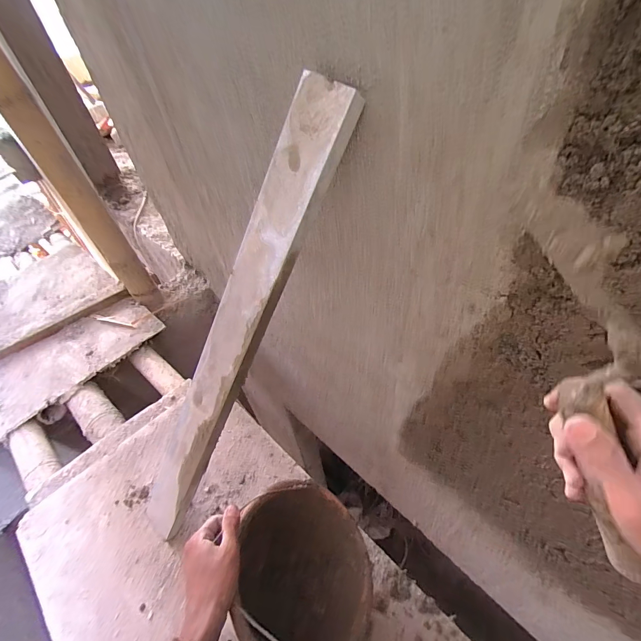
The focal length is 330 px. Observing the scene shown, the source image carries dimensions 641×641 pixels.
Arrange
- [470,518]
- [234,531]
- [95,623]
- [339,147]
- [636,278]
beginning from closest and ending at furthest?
1. [636,278]
2. [339,147]
3. [234,531]
4. [95,623]
5. [470,518]

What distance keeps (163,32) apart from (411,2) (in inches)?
19.24

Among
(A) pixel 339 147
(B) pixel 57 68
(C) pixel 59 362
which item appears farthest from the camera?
(B) pixel 57 68

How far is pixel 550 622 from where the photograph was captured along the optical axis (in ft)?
2.73

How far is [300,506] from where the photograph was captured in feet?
2.04

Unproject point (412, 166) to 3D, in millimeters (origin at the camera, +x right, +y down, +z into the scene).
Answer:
(103, -171, 364)

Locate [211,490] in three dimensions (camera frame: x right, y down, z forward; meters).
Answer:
(-0.238, 0.371, 0.719)

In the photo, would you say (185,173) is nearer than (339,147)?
No

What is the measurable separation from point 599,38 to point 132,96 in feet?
3.03

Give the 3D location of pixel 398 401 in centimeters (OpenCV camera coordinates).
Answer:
(16.8, 17.3, 70.7)

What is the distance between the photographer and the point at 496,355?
0.44 meters

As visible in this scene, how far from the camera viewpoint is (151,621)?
22.89 inches

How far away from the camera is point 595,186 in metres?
0.26

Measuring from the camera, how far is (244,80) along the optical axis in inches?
18.75

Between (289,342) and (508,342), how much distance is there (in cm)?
66.4

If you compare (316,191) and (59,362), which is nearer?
(316,191)

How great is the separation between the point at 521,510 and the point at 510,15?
72.6cm

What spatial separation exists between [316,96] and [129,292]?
1024 millimetres

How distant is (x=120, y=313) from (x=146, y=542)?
732 millimetres

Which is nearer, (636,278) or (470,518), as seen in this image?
(636,278)

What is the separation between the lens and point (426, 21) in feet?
0.91

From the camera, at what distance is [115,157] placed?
1.98 metres

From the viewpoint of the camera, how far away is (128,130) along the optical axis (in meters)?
0.88
